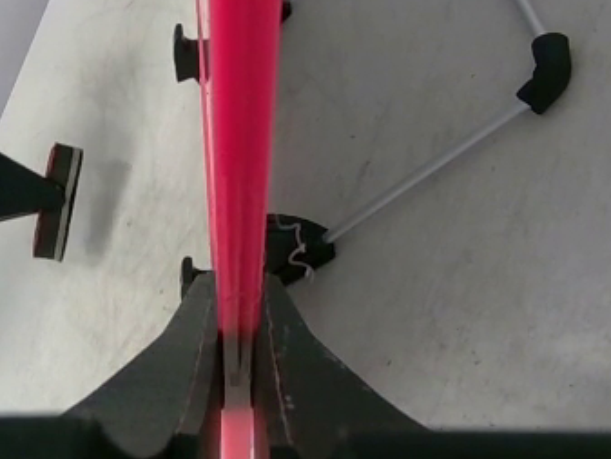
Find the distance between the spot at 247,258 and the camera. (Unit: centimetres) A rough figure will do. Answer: About 9 cm.
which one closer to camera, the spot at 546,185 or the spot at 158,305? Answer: The spot at 546,185 is closest.
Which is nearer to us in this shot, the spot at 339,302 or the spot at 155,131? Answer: The nearer one is the spot at 339,302.
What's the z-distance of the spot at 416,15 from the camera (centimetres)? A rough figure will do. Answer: Estimated at 28 cm.
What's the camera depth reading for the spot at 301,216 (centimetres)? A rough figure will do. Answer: Approximately 30 cm.
